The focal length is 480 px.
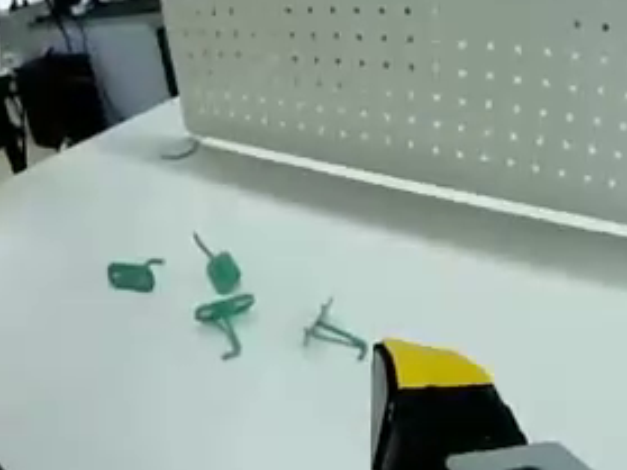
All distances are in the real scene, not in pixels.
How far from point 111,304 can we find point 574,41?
435 millimetres

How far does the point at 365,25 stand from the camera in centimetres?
41.3

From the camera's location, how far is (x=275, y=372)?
311 mm

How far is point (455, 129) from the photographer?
0.427m

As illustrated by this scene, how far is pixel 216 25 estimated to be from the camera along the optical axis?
1.635ft

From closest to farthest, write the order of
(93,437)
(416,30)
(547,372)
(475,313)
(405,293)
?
(93,437) < (547,372) < (475,313) < (405,293) < (416,30)

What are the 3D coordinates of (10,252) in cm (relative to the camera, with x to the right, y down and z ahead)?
(-30.5, 3.1, 41.8)

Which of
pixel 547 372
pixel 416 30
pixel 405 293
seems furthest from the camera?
pixel 416 30

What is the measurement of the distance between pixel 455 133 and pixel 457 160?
2.7 cm

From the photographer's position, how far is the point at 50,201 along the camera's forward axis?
0.507 metres

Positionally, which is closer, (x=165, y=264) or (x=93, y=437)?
(x=93, y=437)

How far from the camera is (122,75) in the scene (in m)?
2.320

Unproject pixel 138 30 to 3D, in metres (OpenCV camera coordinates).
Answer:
(-0.883, -1.051, 2.161)

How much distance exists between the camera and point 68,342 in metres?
0.326

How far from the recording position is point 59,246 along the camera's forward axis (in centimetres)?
43.3

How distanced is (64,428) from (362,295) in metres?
0.233

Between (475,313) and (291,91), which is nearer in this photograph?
(475,313)

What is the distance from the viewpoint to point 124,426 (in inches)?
10.60

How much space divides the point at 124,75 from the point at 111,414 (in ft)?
7.985

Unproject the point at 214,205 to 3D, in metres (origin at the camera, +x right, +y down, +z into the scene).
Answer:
(-0.103, -0.030, 0.489)

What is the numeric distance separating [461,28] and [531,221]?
18.8 cm

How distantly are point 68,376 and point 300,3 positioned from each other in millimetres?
394

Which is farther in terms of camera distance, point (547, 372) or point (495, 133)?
point (495, 133)
